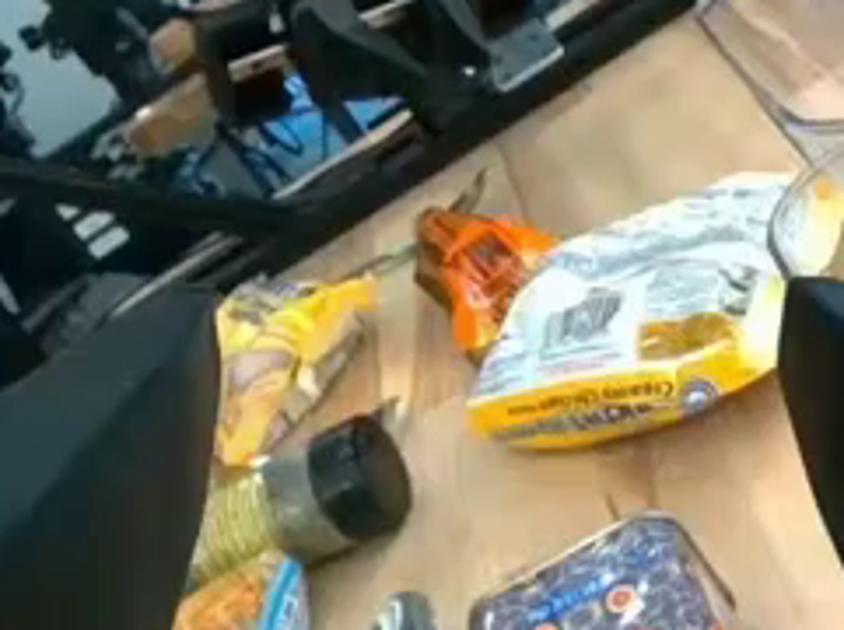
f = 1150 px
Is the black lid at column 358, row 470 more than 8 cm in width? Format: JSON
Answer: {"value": false}
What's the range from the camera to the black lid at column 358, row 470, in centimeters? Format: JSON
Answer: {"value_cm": 43.9}
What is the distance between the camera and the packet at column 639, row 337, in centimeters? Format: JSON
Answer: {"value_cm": 38.8}
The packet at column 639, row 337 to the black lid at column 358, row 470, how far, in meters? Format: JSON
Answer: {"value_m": 0.125}
